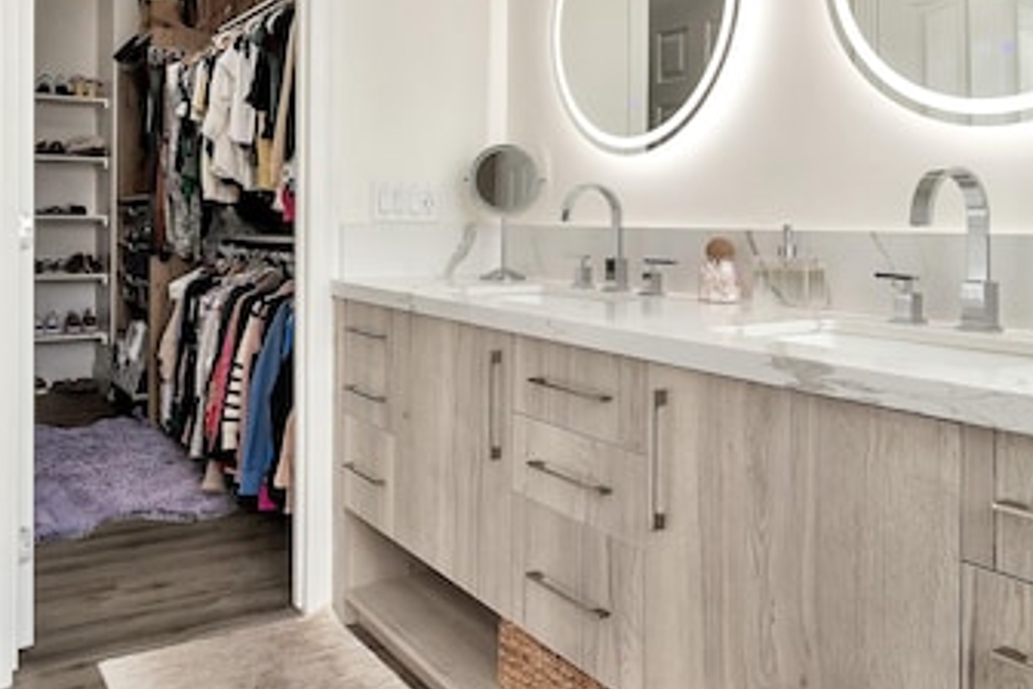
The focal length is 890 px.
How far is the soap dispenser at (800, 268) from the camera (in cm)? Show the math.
Edges: (776, 239), (830, 302)
True size ≈ 16.9 cm
Size in pixels = √((830 - 776)² + (302 - 239)²) = 83 px
Depth = focal length · true size / size in pixels = 890 · 16.9 / 83 = 181.2 cm
